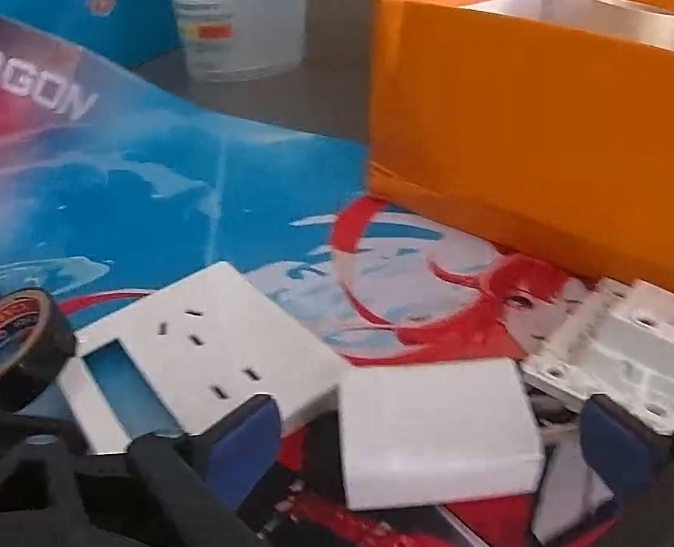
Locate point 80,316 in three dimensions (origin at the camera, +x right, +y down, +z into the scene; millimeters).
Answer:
(-109, 18, 229)

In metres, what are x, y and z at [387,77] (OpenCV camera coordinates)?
(0.021, -0.087, 0.250)

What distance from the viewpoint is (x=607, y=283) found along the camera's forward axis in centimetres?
21.4

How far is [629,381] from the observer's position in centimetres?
15.6

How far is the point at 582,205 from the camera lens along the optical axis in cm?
21.2

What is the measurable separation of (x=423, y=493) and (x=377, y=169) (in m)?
0.182

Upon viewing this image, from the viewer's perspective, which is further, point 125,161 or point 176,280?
point 125,161

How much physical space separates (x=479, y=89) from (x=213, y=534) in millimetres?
201

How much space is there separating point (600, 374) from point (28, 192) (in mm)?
331

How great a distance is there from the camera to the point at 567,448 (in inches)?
6.37

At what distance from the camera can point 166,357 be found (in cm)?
19.5

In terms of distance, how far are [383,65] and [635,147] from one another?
0.117 metres

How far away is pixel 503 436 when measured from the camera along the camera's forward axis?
12.9 centimetres

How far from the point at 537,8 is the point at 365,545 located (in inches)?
14.02

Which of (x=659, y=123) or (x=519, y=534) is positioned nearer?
(x=519, y=534)

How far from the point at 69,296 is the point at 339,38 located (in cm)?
45.3

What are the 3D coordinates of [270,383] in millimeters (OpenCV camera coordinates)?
(-22, 35, 184)

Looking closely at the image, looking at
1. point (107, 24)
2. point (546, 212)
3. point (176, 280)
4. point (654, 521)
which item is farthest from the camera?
point (107, 24)

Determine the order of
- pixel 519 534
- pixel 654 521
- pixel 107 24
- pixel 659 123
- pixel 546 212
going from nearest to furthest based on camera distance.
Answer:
pixel 654 521 < pixel 519 534 < pixel 659 123 < pixel 546 212 < pixel 107 24

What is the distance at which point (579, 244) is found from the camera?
220 millimetres

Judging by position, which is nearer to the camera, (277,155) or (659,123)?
(659,123)

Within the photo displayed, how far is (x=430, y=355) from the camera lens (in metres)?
0.202

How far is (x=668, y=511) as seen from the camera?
6.2 cm
